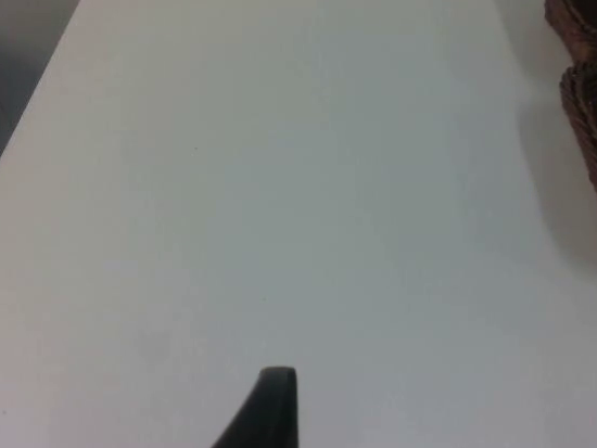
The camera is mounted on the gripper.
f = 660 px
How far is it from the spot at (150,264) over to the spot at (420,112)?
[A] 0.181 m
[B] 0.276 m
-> B
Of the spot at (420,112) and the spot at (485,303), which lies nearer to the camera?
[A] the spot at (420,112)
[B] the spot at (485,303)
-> B
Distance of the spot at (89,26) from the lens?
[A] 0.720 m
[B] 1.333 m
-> A
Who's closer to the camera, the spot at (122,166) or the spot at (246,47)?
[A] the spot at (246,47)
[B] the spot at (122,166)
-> B
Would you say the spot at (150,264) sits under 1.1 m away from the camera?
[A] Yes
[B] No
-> A
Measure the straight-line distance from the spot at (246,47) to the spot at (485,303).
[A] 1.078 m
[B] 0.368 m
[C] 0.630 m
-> B
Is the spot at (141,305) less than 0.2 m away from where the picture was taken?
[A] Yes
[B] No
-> B
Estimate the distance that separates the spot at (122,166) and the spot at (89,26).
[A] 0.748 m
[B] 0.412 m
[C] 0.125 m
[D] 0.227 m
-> D
